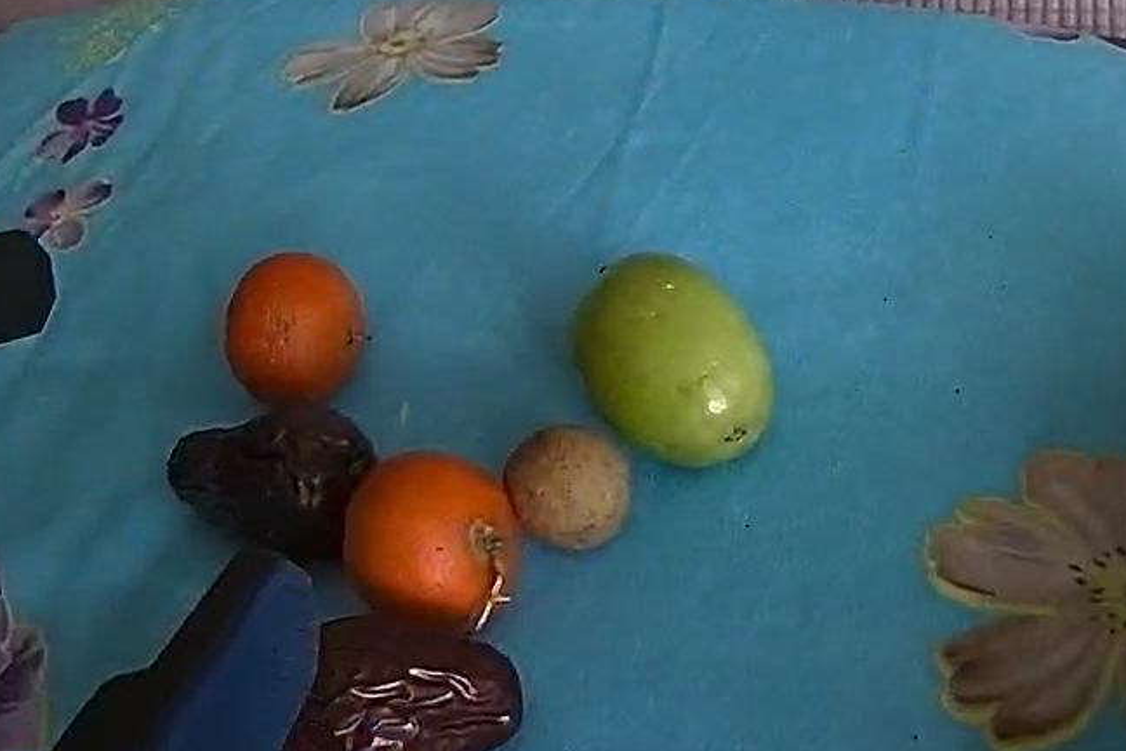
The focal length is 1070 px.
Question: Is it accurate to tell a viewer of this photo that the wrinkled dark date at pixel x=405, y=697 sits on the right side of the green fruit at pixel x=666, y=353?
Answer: no

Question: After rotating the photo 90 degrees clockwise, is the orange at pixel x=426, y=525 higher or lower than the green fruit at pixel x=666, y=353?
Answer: higher

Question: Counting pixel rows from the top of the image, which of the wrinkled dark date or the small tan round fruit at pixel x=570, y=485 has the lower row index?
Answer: the small tan round fruit

